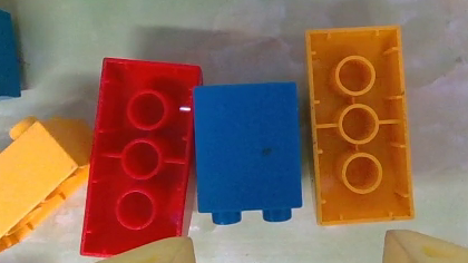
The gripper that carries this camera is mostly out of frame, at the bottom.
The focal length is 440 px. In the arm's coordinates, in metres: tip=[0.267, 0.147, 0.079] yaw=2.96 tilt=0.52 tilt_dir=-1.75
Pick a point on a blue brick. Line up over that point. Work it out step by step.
Blue brick: at (249, 162)
Going straight down, the gripper lands at: (288, 215)
Offset right in the image ≈ -0.012 m
Offset up in the image ≈ 0.016 m
Image right, in the arm's axes = (cos(yaw), sin(yaw)) = (cos(2.96), sin(2.96)) = (-0.984, 0.181)
Image up, in the arm's axes = (-sin(yaw), cos(yaw)) = (-0.181, -0.984)
Move = offset right * image right + offset up * image up = -0.012 * (-0.984, 0.181) + 0.016 * (-0.181, -0.984) = (0.009, -0.018) m
New position = tip + move = (0.267, 0.147) + (0.009, -0.018) = (0.276, 0.129) m
Length of the move = sqrt(0.009^2 + (-0.018)^2) = 0.02012 m
Lined up before the move (within 0.02 m)? 0.02012 >= 0.02, so no
